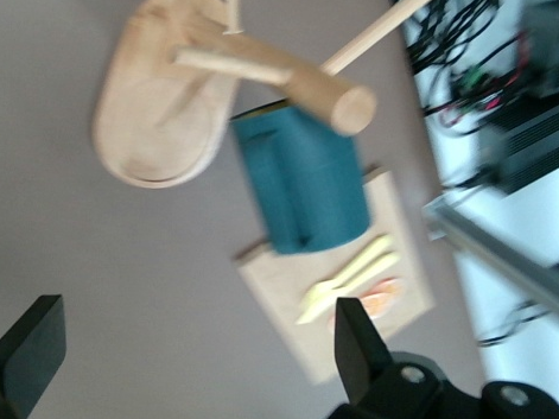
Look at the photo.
Question: Would the rack at (165, 97) be left of centre in a horizontally flipped copy of this image? Return JSON.
Answer: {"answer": "no"}

Question: From the wrist camera's view, if the gripper slides right, is it moving away from or toward the cup at (302, 181)? Return JSON.
Answer: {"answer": "toward"}

